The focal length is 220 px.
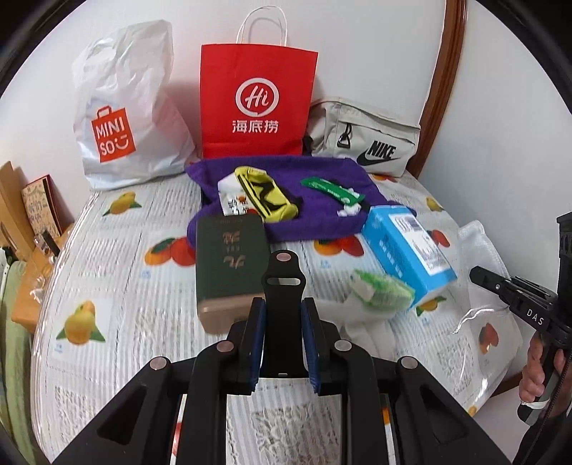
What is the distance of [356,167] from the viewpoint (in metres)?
0.44

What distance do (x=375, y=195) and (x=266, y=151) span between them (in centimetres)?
25.2

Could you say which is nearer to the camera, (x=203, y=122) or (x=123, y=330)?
(x=123, y=330)

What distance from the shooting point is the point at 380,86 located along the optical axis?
0.48 m

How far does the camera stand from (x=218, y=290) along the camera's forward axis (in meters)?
0.18

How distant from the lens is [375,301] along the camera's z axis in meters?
0.21

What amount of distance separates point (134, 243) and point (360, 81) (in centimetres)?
67.2

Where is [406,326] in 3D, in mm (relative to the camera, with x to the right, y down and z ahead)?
(168, 104, 249)

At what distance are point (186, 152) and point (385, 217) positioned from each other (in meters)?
0.40

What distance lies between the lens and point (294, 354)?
0.10 m

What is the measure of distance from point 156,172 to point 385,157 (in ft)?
1.77

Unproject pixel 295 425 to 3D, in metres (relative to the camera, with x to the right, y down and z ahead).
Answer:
(0.013, 0.172, 0.162)

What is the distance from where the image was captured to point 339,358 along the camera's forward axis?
7.0 centimetres

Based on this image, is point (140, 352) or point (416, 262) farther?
point (416, 262)

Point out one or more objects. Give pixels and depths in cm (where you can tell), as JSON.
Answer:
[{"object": "black rubber strap", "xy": [282, 283], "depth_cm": 13.4}, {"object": "net sleeve", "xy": [479, 250]}, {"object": "Nike bag", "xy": [365, 140], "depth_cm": 45.9}, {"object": "fruit-print table", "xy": [118, 286], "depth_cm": 22.7}, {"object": "yellow-black pouch", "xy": [265, 193], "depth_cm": 32.2}, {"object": "dark green box", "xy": [229, 265], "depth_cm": 20.5}]

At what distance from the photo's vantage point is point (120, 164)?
0.30 meters

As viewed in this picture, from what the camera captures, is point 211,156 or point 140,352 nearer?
point 140,352

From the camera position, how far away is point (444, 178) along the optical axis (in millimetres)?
590
